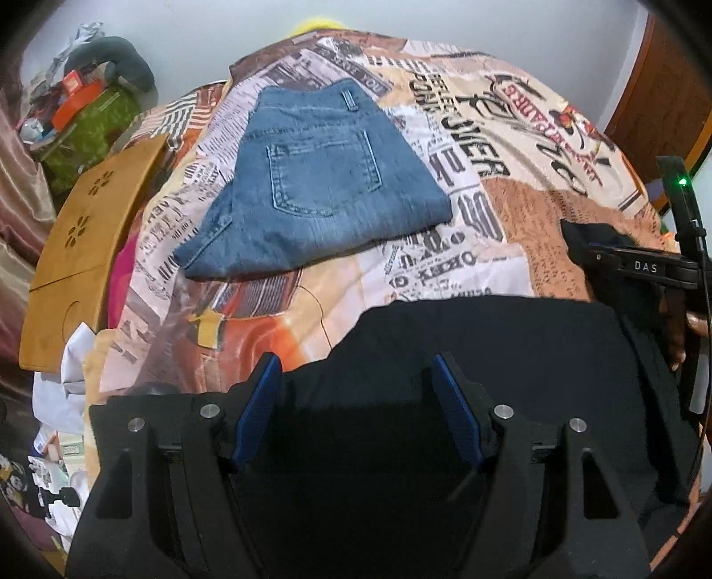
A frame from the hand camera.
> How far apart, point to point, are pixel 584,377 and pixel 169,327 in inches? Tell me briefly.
Around 12.0 inches.
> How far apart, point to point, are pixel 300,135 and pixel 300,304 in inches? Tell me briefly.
Around 8.3 inches.
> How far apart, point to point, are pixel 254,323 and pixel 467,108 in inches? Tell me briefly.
Around 17.2 inches.
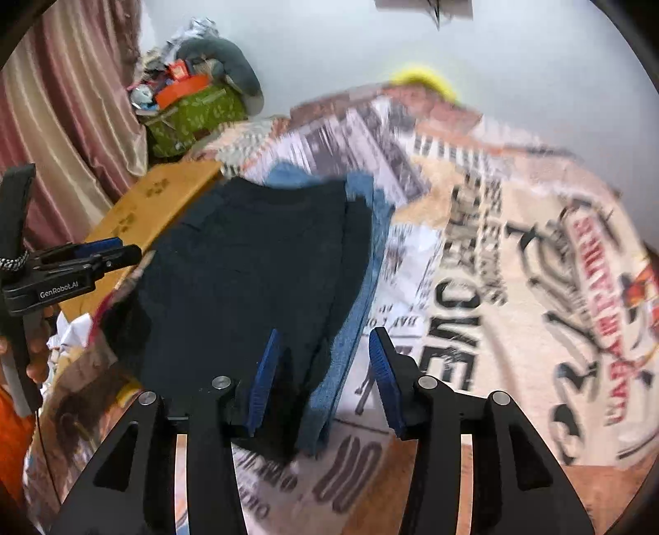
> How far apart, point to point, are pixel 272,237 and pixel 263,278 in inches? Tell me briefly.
Around 1.8 inches.
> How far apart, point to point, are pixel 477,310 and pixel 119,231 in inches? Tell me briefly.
Around 26.6 inches.
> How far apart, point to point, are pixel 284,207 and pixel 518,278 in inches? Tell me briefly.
Around 9.5 inches.
